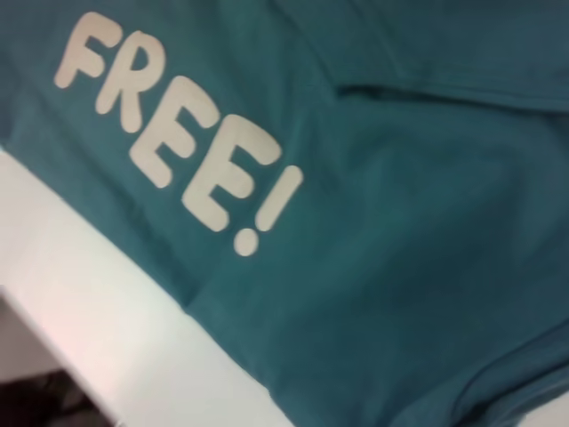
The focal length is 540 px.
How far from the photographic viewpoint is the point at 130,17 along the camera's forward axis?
310 mm

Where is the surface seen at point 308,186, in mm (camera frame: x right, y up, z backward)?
(9, 14, -263)

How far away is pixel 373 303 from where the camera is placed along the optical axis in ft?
0.83

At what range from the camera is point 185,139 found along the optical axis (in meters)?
0.29

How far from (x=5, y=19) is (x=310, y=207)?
244mm

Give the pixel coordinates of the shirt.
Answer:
(400, 223)

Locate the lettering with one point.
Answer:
(179, 143)

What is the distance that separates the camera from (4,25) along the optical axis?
0.35 meters

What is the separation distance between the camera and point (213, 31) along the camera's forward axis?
28.5 centimetres

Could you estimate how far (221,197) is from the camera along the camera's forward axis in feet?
0.93

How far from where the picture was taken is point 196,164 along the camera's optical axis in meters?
0.29

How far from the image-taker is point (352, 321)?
0.26 m

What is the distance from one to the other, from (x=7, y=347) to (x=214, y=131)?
20.53 inches

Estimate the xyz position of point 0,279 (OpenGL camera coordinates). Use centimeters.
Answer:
(-19.9, -4.4, -37.3)

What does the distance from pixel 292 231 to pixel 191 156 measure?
0.238ft
